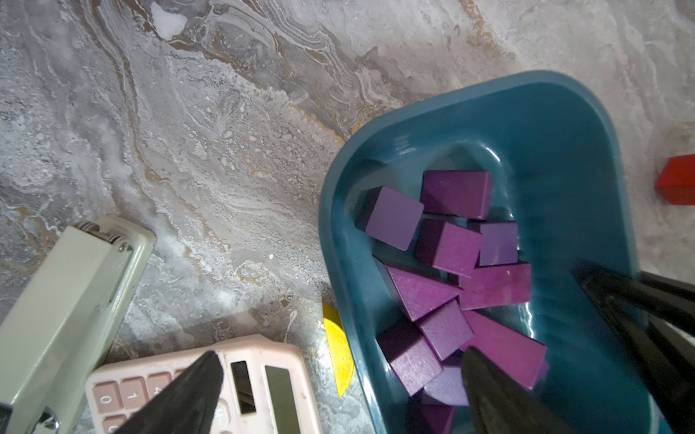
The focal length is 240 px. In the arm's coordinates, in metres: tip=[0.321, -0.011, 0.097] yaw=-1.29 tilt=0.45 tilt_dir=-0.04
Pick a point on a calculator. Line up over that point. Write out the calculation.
Calculator: pixel (262, 379)
Spot straight below the gripper: (324, 290)
Offset right in the picture ~ -0.040 m
Offset up in the picture ~ -0.041 m
Picture right, in the arm's axes = (cos(yaw), sin(yaw)) = (cos(-1.29), sin(-1.29)) = (0.277, -0.961)
Picture up, in the arm's axes = (-sin(yaw), cos(yaw)) = (0.961, 0.277)
Move = offset right * picture right + offset up * picture up = -0.040 * (0.277, -0.961) + (-0.041) * (0.961, 0.277) = (-0.050, 0.027) m
New position = tip + move = (0.321, -0.011) + (-0.050, 0.027) = (0.271, 0.016) m
Length of the move = sqrt((-0.050)**2 + 0.027**2) = 0.057 m
Already lined up (within 0.02 m)? 0.057 >= 0.02, so no
